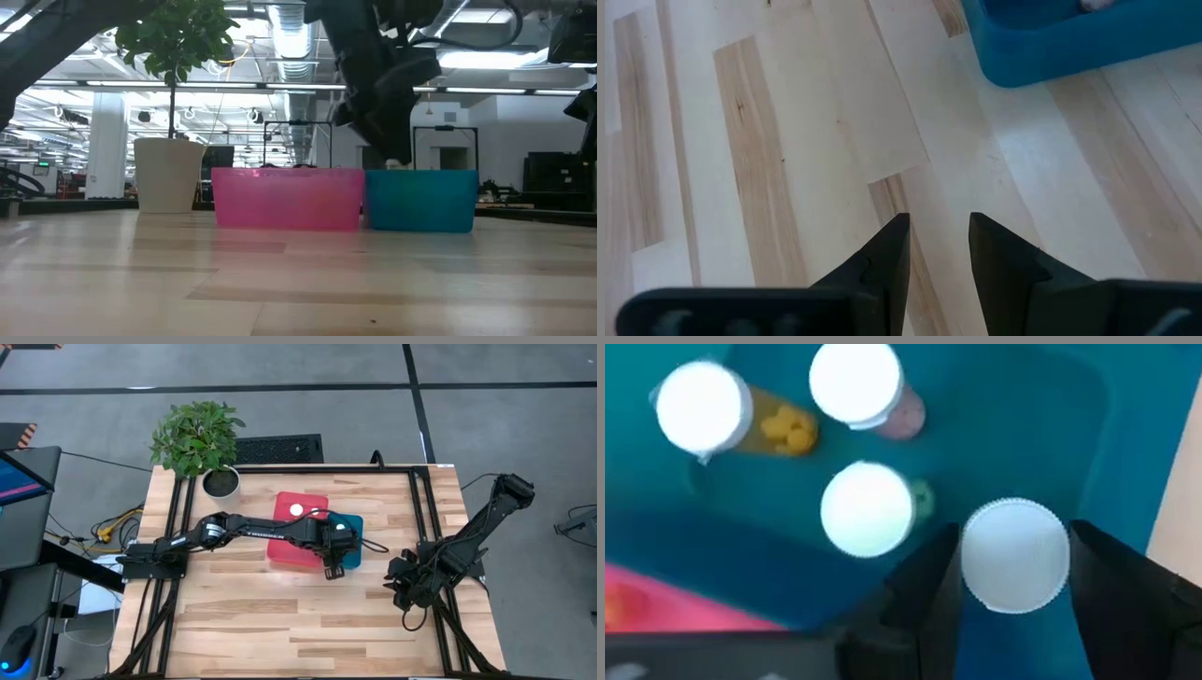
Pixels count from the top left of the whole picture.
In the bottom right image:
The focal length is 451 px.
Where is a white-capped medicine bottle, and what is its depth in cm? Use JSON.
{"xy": [1012, 555], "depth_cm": 10.3}
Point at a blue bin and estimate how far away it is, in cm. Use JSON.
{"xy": [1133, 375], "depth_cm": 17.0}
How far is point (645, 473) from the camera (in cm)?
17.9
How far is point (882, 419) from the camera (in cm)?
13.3
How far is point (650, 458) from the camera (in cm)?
17.9
